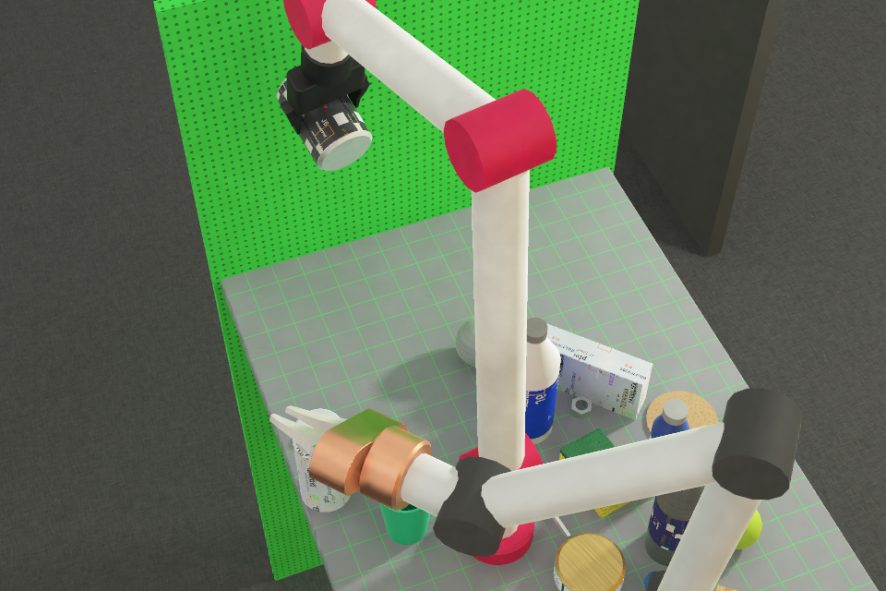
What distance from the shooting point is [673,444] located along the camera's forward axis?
1.187 m

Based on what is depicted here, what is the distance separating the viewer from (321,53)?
56.96 inches

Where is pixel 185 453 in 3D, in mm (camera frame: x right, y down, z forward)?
(-540, 332, 2861)

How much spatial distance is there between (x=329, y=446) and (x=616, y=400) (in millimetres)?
587

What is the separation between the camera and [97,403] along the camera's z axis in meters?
2.939

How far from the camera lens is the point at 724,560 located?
4.257 feet

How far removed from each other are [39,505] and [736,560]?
64.11 inches

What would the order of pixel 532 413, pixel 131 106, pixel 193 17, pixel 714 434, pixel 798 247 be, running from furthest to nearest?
pixel 131 106
pixel 798 247
pixel 532 413
pixel 193 17
pixel 714 434

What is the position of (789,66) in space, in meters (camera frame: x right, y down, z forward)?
(0.916, -0.603, 3.600)

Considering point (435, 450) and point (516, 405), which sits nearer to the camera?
point (516, 405)

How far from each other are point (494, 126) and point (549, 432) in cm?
70.6

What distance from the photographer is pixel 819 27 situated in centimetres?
369.7

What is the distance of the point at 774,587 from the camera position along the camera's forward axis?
5.417 ft

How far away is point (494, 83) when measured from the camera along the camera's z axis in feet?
6.068

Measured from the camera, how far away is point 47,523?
2759mm

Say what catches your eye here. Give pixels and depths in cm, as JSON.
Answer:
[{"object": "box", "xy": [601, 373], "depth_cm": 175.6}]

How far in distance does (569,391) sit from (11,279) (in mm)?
1777

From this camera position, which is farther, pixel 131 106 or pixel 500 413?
pixel 131 106
